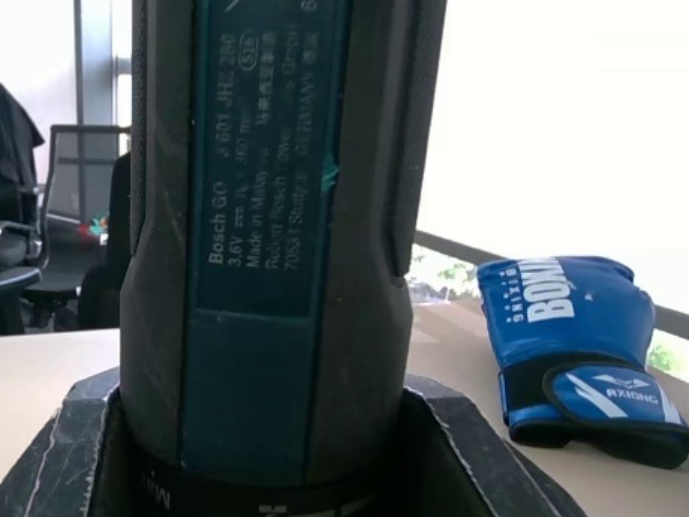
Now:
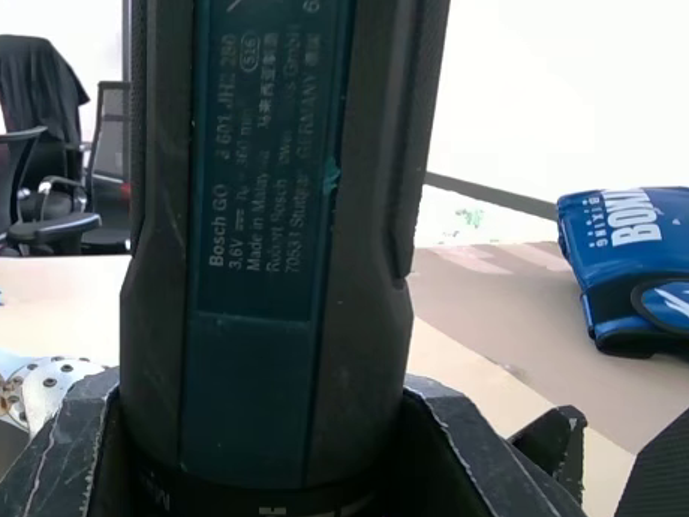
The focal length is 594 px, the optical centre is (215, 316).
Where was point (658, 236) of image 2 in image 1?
[571, 312]
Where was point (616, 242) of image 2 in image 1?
[531, 318]
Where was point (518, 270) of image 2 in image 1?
[445, 337]
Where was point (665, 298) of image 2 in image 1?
[575, 385]
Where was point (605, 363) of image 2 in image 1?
hidden
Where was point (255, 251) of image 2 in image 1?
moved
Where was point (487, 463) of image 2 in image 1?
on the gripper
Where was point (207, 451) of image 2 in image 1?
on the gripper
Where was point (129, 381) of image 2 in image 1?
on the gripper
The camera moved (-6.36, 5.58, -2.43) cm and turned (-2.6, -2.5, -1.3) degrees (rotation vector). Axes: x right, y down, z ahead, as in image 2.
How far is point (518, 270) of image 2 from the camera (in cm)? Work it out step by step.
In image 1: (445, 337)
Lens distortion: small
Without the rotation = (445, 337) rotated by (2.6, 2.5, 1.3) degrees = (475, 316)
Disparity in y = 316 − 270 = 46 px
Pixels from centre = 316 − 316 = 0 px
Depth = (focal length × move down − pixels from centre × move ahead) / disparity = (594 × 5.58 − 0 × (-2.43)) / 46 = (3314.52 − 0) / 46 = 3314.52 / 46 = 72.1 cm
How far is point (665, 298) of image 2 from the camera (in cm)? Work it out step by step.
In image 1: (575, 385)
Lens distortion: small
Without the rotation = (575, 385) rotated by (2.6, 2.5, 1.3) degrees = (608, 368)
Disparity in y = 368 − 298 = 70 px
Pixels from centre = 368 − 316 = 52 px
Depth = (focal length × move down − pixels from centre × move ahead) / disparity = (594 × 5.58 − 52 × (-2.43)) / 70 = (3314.52 − (-126.36)) / 70 = 3440.88 / 70 = 49.2 cm
